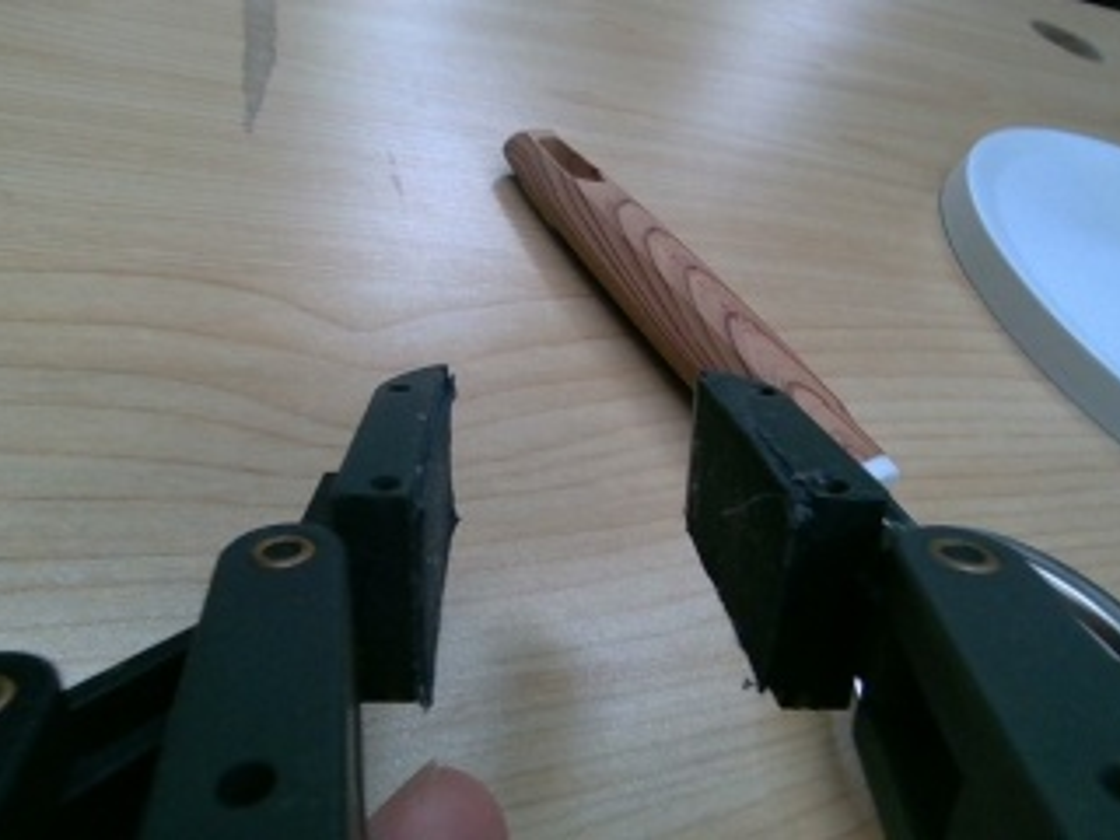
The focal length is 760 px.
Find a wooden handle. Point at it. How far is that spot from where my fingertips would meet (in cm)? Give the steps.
Where the fingertips would meet: pixel (562, 470), depth: about 11.4 cm
Wooden handle: pixel (705, 330), depth: about 15.6 cm
Forward = object depth - fingertip depth = 15.6 - 11.4 = 4.2 cm
Right of the fingertips: about 3.3 cm
Down from the fingertips: about -2.6 cm
Distance = sqrt(forward^2 + right^2 + down^2) = sqrt(4.2^2 + 3.3^2 + (-2.6)^2) = 5.9 cm
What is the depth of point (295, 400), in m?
0.137
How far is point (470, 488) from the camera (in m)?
0.135
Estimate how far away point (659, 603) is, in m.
0.131
